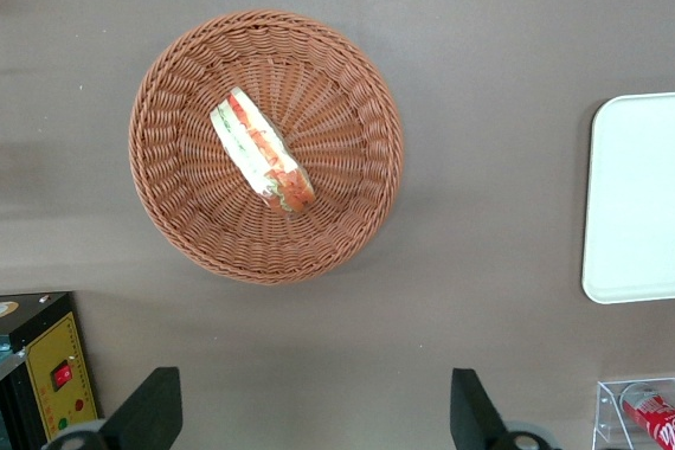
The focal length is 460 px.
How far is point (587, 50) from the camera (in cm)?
53.0
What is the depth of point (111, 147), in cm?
54.0
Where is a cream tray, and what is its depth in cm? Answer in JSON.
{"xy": [664, 193], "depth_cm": 57.7}
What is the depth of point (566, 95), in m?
0.543
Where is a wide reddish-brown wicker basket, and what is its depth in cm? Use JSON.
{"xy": [327, 236], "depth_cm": 54.9}
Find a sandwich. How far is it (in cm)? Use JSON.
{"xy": [262, 150], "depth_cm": 44.1}
